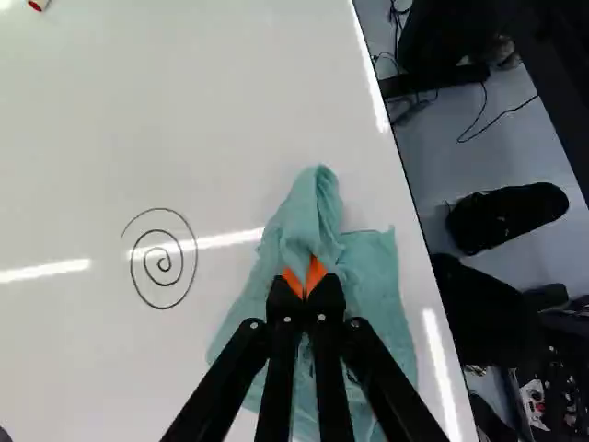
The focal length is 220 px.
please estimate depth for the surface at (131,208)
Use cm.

About 23.3 cm.

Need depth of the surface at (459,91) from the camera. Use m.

About 1.095 m.

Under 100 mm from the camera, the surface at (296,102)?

No.

